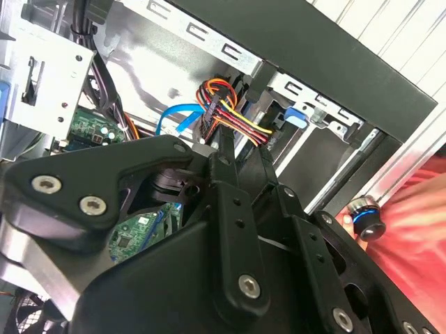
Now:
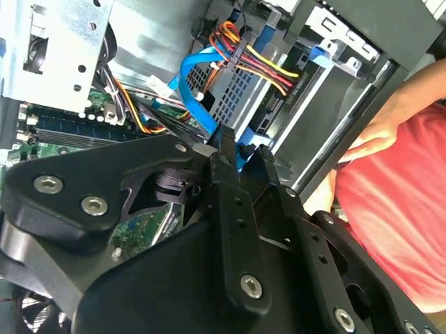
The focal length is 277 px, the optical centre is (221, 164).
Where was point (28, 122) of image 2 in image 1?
[60, 145]
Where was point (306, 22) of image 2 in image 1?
[268, 84]
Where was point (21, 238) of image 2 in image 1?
on the gripper
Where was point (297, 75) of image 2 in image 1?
[271, 132]
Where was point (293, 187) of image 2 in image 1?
hidden
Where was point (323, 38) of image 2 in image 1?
[293, 101]
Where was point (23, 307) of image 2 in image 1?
[20, 305]
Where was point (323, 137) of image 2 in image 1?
[311, 197]
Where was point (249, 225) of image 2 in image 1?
on the gripper
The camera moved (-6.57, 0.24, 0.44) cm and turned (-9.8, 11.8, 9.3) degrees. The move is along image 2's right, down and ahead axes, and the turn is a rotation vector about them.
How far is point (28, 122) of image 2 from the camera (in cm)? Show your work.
In image 1: (60, 145)
Lens distortion: small
Without the rotation = (60, 145) rotated by (9.8, -11.8, -9.3) degrees = (-38, 126)
Parallax in x = -38 - 28 = -66 px
Pixels from centre = -38 - 221 = -259 px
Depth = (focal length × move right - pixels from centre × move ahead) / parallax = (277 × (-6.57) - (-259) × 0.44) / (-66) = (-1819.89 - (-113.96)) / (-66) = -1705.93 / (-66) = 25.8 cm
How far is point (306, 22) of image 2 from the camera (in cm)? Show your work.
In image 1: (268, 84)
Lens distortion: small
Without the rotation = (268, 84) rotated by (9.8, -11.8, -9.3) degrees = (194, 28)
Parallax in x = 194 - 306 = -112 px
Pixels from centre = 194 - 221 = -27 px
Depth = (focal length × move right - pixels from centre × move ahead) / parallax = (277 × (-6.57) - (-27) × 0.44) / (-112) = (-1819.89 - (-11.88)) / (-112) = -1808.01 / (-112) = 16.1 cm
